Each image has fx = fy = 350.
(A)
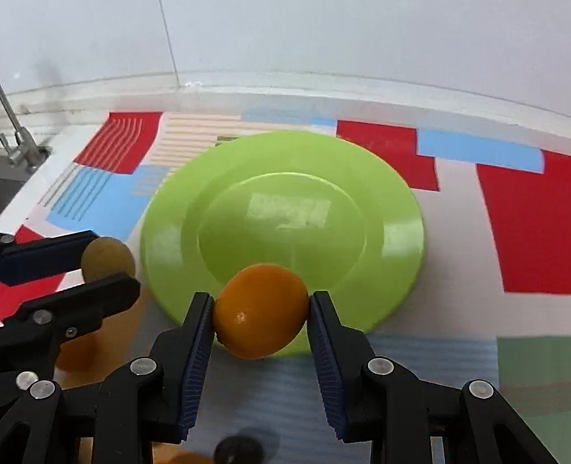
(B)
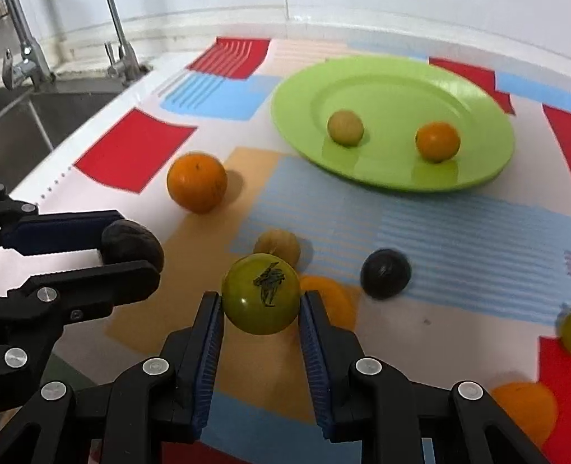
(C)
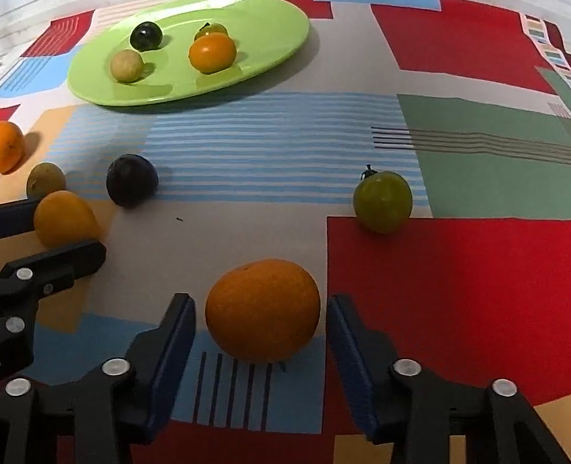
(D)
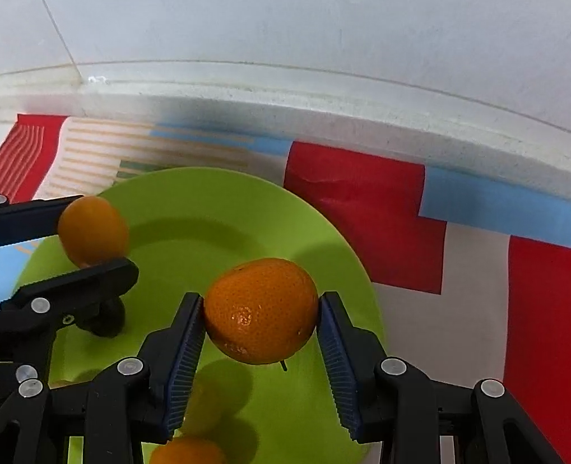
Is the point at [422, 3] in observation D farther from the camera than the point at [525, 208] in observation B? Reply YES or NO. NO
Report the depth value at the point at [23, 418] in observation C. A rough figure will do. 0.05 m
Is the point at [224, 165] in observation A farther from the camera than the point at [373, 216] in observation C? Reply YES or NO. YES
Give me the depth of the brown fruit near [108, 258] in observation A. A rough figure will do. 0.15 m
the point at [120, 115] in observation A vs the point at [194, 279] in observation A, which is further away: the point at [120, 115] in observation A
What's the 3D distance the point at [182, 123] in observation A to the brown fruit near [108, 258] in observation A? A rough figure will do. 0.25 m
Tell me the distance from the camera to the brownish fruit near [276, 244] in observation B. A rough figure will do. 0.18 m
